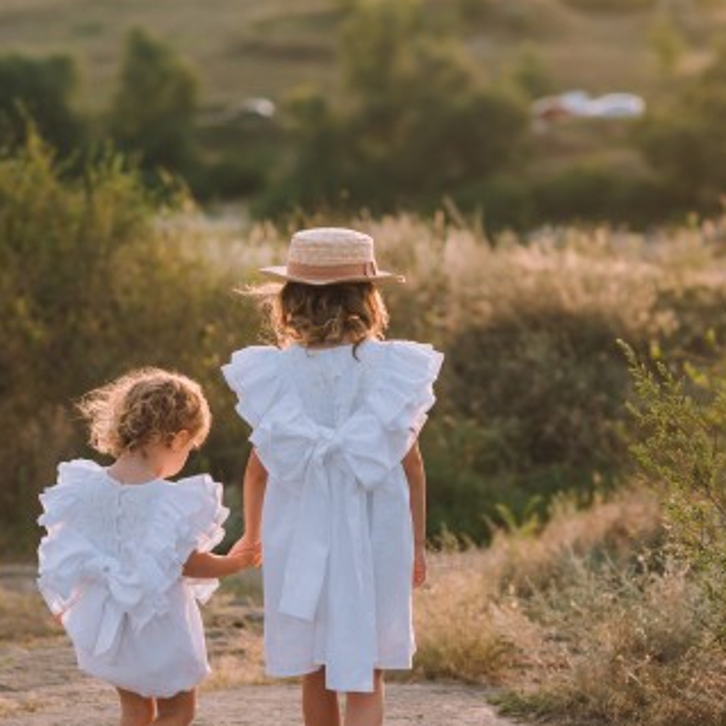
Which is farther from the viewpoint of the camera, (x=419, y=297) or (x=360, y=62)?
(x=360, y=62)

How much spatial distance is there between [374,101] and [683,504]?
37874 mm

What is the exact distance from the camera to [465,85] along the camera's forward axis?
43.6 meters

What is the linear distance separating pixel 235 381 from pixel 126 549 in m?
0.55

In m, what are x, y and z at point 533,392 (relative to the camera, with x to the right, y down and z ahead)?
(0.94, 0.16, 12.26)

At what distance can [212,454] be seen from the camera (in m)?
12.0

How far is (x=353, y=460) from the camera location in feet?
19.3

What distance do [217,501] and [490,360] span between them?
257 inches

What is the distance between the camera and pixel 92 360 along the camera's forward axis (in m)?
12.1

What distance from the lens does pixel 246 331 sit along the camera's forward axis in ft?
40.1

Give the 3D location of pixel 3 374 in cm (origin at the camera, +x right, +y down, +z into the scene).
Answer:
(-196, 6, 1202)

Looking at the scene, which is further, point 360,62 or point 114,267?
point 360,62

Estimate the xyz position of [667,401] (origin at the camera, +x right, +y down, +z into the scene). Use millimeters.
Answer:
(879, 112, 6398)

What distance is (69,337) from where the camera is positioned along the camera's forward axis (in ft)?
39.8

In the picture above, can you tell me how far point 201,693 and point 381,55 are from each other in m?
37.0

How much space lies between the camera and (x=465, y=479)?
11480 millimetres

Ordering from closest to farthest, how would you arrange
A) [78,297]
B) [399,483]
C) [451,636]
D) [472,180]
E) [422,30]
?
[399,483], [451,636], [78,297], [472,180], [422,30]

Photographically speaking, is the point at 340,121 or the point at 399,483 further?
the point at 340,121

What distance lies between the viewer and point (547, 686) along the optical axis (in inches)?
292

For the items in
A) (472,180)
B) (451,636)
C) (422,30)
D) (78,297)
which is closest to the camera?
(451,636)

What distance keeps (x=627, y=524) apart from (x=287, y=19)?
169 feet

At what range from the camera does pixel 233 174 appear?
44966 millimetres

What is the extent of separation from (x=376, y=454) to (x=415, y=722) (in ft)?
5.58
